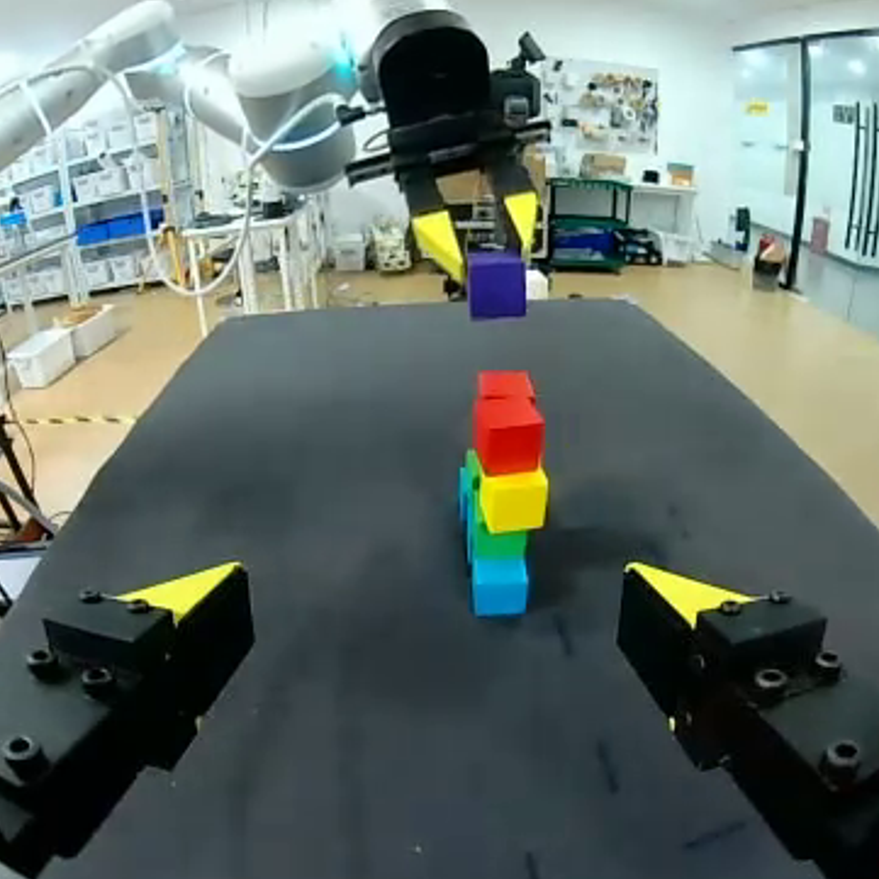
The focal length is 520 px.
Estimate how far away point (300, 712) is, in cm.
22.2
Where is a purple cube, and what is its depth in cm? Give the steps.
Pixel: (495, 283)
Opposite edges: (494, 252), (498, 318)
Apparent size = √((498 − 494)² + (318 − 252)²) = 66 px
True size ≈ 3.4 cm
Distance from the camera = focal length × true size ÷ apparent size = 520 × 3.4 ÷ 66 = 26.8 cm
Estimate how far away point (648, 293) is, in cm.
352.8
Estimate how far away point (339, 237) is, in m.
3.949
